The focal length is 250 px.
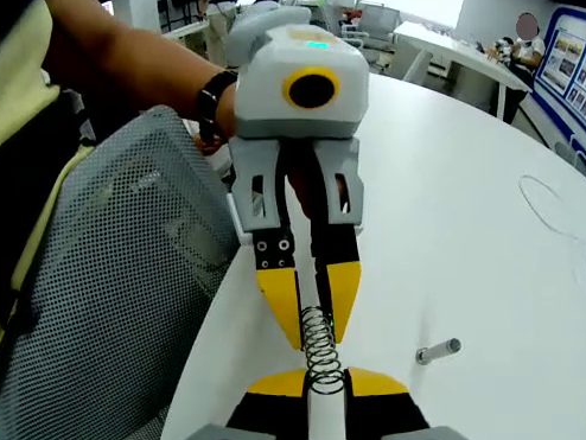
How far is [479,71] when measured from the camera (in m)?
1.269

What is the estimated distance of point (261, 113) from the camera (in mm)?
129

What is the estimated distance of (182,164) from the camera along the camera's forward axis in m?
0.215

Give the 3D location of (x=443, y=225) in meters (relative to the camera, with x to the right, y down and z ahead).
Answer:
(0.185, 0.003, 0.272)

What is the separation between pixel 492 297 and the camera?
209 mm

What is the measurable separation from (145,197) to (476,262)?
1.172ft

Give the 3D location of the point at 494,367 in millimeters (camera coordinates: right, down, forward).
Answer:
(203, 146, 160)

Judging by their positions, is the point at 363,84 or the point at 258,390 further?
the point at 363,84

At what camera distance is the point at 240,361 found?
0.193 m

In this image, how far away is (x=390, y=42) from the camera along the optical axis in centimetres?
219.4

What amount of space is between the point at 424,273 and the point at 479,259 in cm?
8.9

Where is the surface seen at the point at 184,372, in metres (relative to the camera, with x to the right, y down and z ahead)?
(-0.108, 0.136, 0.186)

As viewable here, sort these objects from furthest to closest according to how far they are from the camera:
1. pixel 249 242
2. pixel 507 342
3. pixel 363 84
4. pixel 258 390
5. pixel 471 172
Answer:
pixel 471 172 > pixel 507 342 > pixel 249 242 > pixel 363 84 > pixel 258 390

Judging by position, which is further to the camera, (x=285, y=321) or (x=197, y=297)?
(x=197, y=297)

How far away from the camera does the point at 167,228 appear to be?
0.705ft

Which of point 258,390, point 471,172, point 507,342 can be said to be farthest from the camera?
point 471,172

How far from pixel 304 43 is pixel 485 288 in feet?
0.963

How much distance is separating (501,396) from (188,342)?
1.143 feet

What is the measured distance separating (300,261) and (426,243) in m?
0.146

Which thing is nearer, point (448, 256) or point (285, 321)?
point (285, 321)

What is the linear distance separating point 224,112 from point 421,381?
28.9cm

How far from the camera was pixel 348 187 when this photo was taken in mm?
149

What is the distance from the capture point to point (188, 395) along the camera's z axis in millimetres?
172
